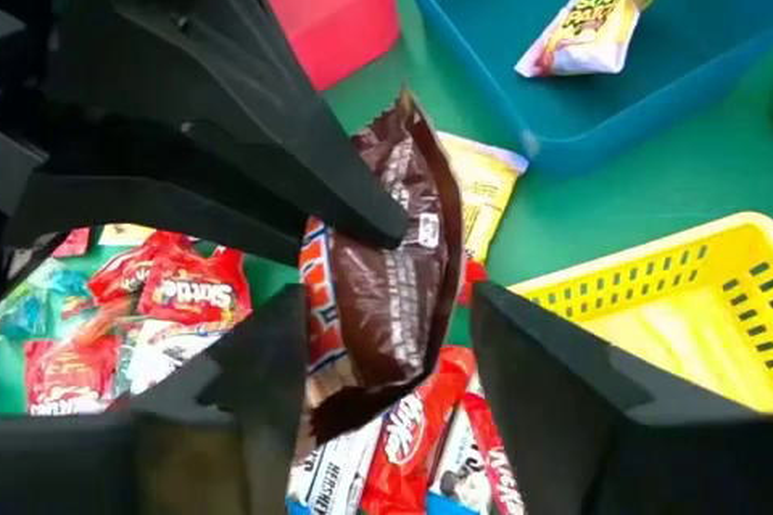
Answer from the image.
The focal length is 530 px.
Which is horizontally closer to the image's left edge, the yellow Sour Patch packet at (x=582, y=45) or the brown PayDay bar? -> the brown PayDay bar
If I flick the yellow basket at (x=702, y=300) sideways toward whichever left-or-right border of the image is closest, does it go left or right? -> right
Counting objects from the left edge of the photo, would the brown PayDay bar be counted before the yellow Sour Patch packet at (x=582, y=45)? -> yes
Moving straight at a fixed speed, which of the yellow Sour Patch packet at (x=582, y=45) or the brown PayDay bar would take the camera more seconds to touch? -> the yellow Sour Patch packet
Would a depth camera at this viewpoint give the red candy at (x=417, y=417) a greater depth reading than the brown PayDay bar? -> yes
